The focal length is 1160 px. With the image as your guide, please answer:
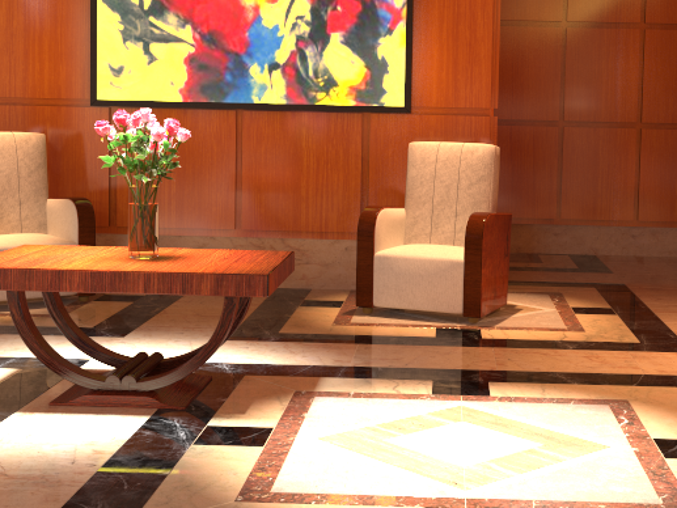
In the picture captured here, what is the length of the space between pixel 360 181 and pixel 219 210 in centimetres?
91

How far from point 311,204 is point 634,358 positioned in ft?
8.50

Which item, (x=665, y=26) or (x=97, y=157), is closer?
(x=97, y=157)

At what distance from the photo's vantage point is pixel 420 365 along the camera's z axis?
524 centimetres

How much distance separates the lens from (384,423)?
4.28 meters

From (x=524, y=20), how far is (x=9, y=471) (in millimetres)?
6544

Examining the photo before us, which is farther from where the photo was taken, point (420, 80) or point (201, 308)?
point (420, 80)

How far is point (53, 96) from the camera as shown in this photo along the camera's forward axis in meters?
7.41

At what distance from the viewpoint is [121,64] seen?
23.9 feet

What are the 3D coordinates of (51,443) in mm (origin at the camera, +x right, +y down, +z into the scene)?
(-960, 634, 4023)

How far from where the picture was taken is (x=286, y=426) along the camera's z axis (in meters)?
4.24

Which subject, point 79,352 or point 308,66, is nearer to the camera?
point 79,352

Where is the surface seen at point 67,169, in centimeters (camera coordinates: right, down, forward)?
(-171, -54, 745)

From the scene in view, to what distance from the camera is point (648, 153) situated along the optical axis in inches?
363

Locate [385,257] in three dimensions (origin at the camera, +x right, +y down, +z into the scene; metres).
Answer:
(0.26, 0.02, 6.42)

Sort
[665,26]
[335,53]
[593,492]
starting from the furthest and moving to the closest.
1. [665,26]
2. [335,53]
3. [593,492]

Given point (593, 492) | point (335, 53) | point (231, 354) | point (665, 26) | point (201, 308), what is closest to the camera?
point (593, 492)

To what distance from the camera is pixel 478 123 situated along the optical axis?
7171 mm

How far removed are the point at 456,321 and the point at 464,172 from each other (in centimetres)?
89

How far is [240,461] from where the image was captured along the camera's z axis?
3.82 m

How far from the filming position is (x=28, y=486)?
358 centimetres

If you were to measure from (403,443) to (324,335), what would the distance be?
6.29ft

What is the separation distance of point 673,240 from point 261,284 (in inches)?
232
